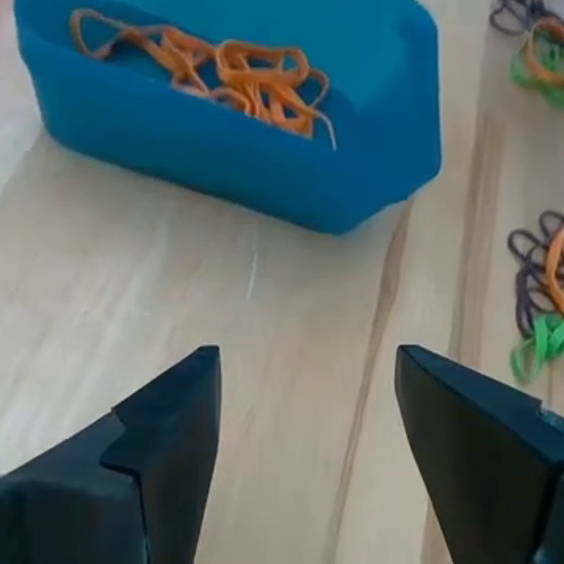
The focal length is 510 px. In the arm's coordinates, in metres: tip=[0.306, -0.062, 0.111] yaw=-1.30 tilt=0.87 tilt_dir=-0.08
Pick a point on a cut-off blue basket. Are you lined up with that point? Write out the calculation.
Cut-off blue basket: pixel (154, 130)
Going straight down, the gripper lands at: (176, 450)
Offset right in the picture: about -0.029 m
Offset up in the picture: about 0.123 m
Picture right, in the arm's axes = (cos(yaw), sin(yaw)) = (cos(-1.30), sin(-1.30)) = (0.267, -0.964)
Picture up, in the arm's axes = (-sin(yaw), cos(yaw)) = (0.964, 0.267)
Move = offset right * picture right + offset up * picture up = -0.029 * (0.267, -0.964) + 0.123 * (0.964, 0.267) = (0.111, 0.061) m
Target = tip + move = (0.306, -0.062) + (0.111, 0.061) = (0.417, -0.001) m
Length of the move = sqrt(0.111^2 + 0.061^2) = 0.127 m
Lined up (within 0.02 m)? 0.127 >= 0.02, so no
